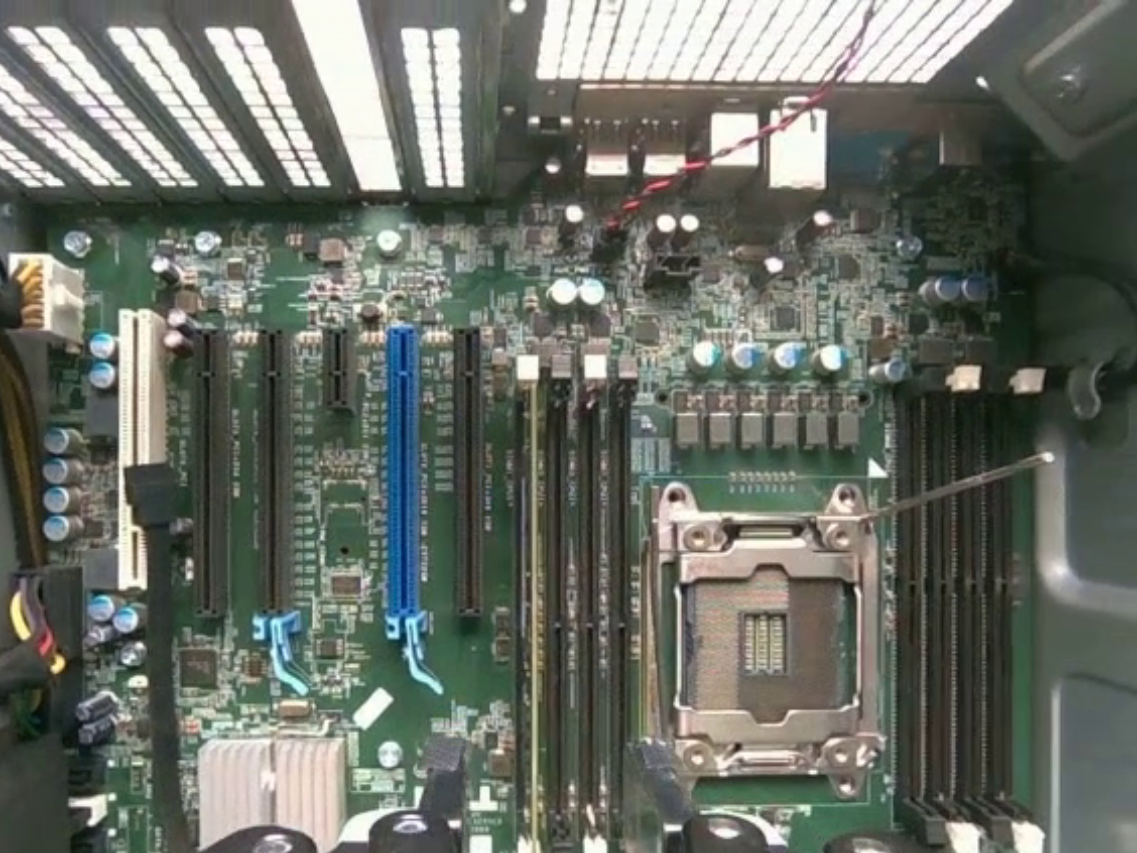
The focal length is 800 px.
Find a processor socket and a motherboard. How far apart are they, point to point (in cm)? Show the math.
Processor socket: at (773, 595), depth ≈ 25.7 cm
Motherboard: at (535, 472), depth ≈ 25.4 cm
Difference in the image plane ≈ 8.7 cm
Depth difference = 25.7 - 25.4 = 0.3 cm
Straight-line distance = sqrt(difference in the image plane^2 + depth difference^2) = sqrt(8.7^2 + 0.3^2) = 8.7 cm
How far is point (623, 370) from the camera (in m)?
0.241
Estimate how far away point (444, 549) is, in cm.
25.8
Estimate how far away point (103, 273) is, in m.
0.256
